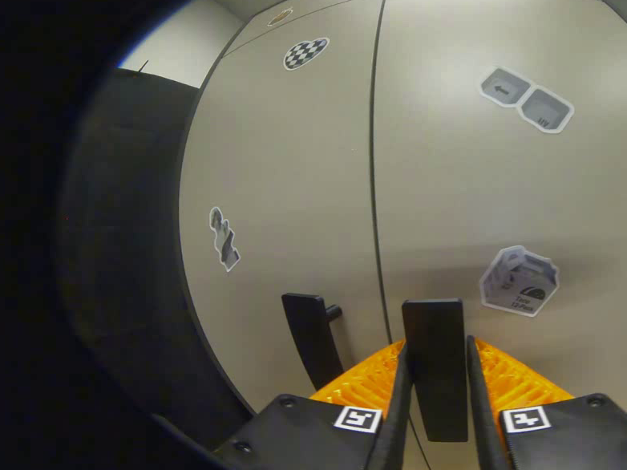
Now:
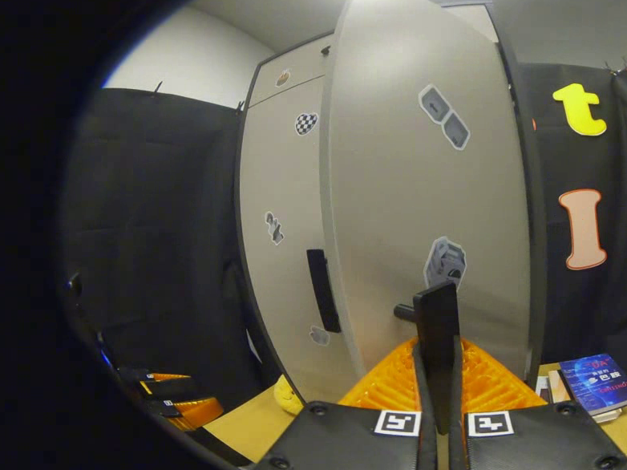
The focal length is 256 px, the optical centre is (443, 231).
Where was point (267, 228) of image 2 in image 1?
[212, 240]
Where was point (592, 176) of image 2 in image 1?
out of view
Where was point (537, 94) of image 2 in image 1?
hidden
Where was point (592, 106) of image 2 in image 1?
hidden
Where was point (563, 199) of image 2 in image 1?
hidden
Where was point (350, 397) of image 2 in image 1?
on the gripper
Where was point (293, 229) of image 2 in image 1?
[257, 243]
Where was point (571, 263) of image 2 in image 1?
hidden
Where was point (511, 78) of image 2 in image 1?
out of view
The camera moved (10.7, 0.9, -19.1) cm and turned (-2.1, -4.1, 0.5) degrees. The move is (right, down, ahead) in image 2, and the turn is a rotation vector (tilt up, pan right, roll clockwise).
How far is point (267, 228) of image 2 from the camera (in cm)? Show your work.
Match in image 1: (212, 240)
Lens distortion: too large to triangulate
Estimated depth ~ 37.2 cm
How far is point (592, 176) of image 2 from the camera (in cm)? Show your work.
Match in image 1: out of view, so can't triangulate
Estimated depth ~ 79.4 cm
